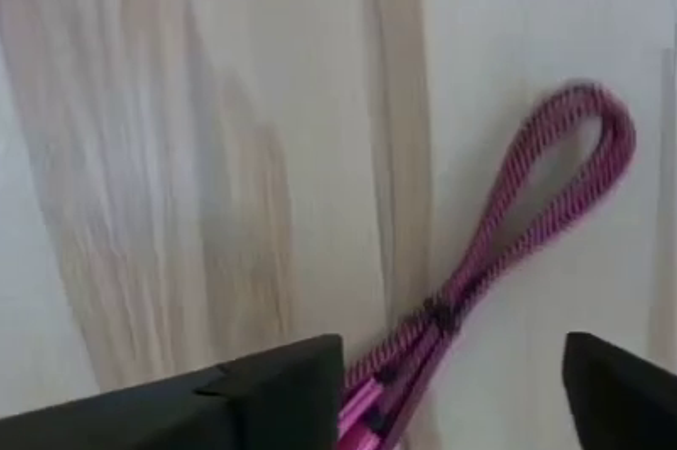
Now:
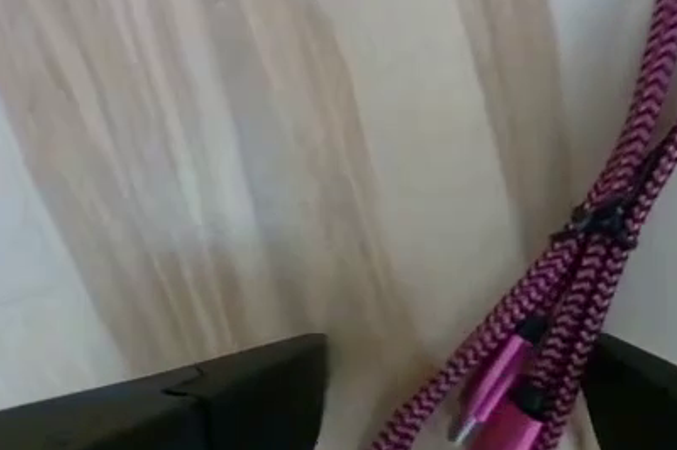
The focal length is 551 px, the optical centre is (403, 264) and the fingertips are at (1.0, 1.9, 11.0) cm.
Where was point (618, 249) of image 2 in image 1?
[447, 332]
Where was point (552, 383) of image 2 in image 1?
[391, 415]
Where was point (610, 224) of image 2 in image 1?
[444, 317]
